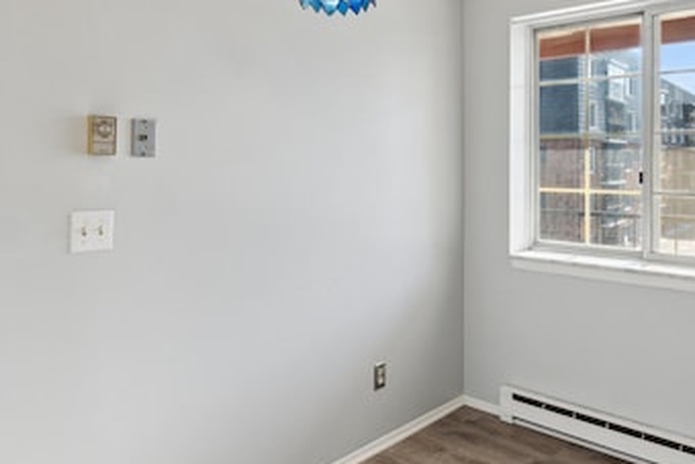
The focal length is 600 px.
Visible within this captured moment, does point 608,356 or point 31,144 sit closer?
point 31,144

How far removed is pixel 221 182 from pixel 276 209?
28 centimetres

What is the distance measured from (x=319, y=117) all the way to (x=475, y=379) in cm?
180

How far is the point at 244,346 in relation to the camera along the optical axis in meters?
2.41

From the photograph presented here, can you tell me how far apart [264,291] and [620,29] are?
215cm

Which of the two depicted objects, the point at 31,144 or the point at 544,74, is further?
the point at 544,74

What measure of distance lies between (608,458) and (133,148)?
2498 mm

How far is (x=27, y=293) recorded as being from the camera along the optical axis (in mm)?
1854

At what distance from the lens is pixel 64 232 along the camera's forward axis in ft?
6.29

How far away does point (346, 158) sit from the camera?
2.74 meters

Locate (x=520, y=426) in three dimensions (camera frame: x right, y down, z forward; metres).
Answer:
(0.93, 1.04, 3.16)

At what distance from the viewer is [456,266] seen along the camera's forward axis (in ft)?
11.1

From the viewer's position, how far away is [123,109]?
79.6 inches

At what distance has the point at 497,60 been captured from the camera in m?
3.21

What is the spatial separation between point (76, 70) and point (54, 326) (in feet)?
2.54

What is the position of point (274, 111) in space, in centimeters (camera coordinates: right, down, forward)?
(-28, -49, 245)

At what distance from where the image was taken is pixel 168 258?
2170 millimetres

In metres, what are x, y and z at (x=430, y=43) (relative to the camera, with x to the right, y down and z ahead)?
(0.45, -1.00, 3.15)

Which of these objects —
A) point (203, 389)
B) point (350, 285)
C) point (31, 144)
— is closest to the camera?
point (31, 144)

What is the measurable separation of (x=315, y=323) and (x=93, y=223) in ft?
3.45

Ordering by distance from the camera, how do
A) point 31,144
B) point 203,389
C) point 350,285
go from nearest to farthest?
point 31,144
point 203,389
point 350,285

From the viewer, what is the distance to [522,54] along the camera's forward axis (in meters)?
3.21

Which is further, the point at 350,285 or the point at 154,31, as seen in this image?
the point at 350,285
